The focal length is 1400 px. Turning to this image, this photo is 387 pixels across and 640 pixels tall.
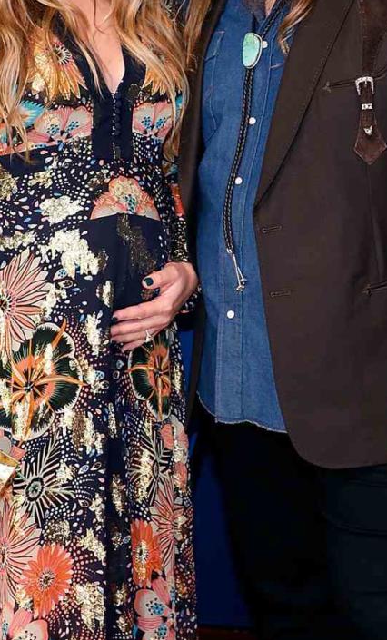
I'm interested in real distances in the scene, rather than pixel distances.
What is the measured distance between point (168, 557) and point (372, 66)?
88cm

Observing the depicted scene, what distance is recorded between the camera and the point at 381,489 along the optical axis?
217cm

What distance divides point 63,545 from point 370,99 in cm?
83

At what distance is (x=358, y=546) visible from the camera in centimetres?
219

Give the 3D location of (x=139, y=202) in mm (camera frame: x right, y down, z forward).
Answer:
(-88, -190, 2285)

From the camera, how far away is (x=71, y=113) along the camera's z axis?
220 centimetres

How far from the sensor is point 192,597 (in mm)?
2472

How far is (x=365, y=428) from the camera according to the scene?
7.02ft

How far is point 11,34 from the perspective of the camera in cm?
215

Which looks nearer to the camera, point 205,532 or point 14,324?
point 14,324

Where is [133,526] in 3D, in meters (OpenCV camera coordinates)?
(-0.10, 0.34, 2.32)

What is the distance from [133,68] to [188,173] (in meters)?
0.19

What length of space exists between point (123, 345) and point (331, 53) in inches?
22.2

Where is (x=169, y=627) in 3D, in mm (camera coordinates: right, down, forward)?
(-41, 522, 2364)

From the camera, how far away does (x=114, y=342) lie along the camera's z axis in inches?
88.3

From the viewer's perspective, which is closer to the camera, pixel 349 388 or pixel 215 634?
pixel 349 388

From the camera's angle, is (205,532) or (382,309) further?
(205,532)

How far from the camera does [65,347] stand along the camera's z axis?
2.19 meters

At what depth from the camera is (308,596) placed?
2.48m

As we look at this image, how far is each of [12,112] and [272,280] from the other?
0.47 m

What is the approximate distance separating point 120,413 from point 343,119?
588 mm
